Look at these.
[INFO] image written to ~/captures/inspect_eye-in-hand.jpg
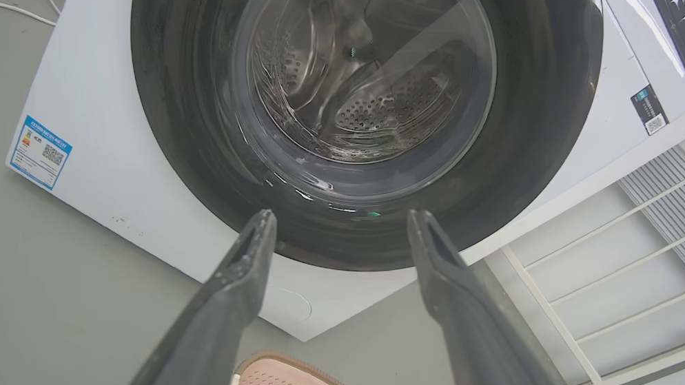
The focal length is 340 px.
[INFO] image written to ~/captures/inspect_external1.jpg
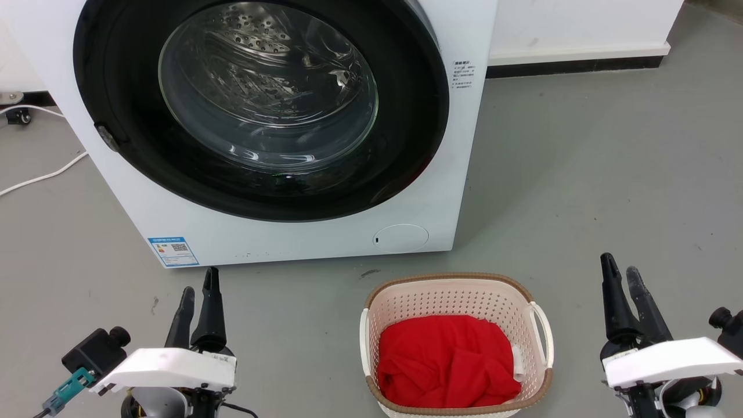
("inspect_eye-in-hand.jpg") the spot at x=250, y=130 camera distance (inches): 18
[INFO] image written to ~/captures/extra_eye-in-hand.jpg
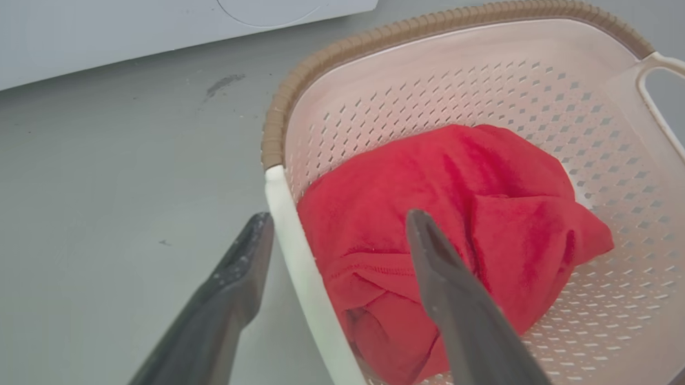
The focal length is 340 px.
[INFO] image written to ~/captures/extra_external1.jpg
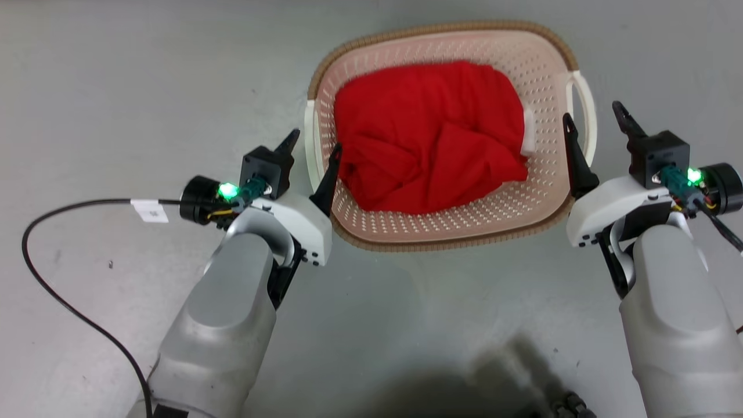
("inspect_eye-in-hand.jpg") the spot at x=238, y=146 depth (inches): 18
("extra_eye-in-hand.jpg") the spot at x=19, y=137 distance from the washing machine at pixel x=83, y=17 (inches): 5
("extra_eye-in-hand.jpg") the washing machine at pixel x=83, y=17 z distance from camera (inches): 11
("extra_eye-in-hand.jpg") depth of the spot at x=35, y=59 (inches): 11
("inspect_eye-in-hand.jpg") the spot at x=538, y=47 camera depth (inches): 14
